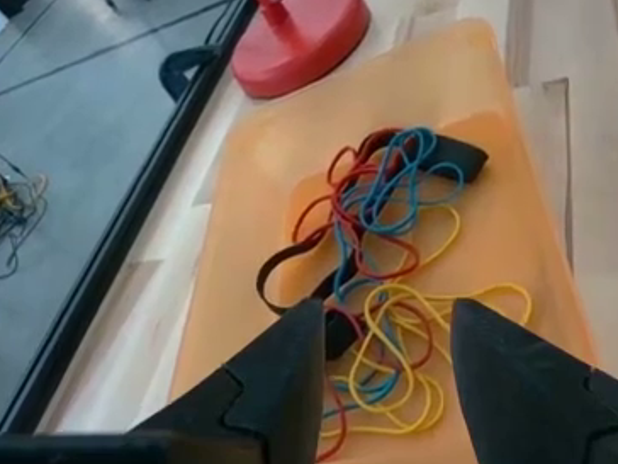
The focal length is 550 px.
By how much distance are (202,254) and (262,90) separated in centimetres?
18.8

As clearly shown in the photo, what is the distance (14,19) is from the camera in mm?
5458

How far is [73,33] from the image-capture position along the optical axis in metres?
4.281

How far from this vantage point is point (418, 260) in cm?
31.2

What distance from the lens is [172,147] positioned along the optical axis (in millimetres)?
546

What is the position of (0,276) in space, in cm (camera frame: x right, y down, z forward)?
(-136.8, 19.7, 251.6)

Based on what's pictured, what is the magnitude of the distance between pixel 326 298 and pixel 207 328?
99 millimetres

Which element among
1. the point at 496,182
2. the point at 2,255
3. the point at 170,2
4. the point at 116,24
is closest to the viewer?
the point at 496,182

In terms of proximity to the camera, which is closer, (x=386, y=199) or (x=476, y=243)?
(x=476, y=243)

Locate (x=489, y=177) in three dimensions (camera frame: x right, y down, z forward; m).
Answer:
(0.110, -0.033, 0.328)

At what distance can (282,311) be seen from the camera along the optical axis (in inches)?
13.09

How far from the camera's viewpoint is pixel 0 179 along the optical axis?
117.70 inches

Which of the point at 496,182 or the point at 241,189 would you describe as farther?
the point at 241,189

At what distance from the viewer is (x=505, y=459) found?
7.9 centimetres

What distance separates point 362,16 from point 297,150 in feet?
0.552

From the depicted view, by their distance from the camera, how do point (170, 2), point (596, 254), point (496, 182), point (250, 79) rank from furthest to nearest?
1. point (170, 2)
2. point (250, 79)
3. point (496, 182)
4. point (596, 254)

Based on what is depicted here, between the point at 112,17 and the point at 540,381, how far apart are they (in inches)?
177.34

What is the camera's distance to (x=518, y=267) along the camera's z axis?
0.282m

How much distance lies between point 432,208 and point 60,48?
14.900ft

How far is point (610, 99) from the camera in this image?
12.57 inches

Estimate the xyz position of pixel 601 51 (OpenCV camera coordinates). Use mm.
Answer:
(192, -118, 346)

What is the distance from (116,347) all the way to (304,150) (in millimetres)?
205
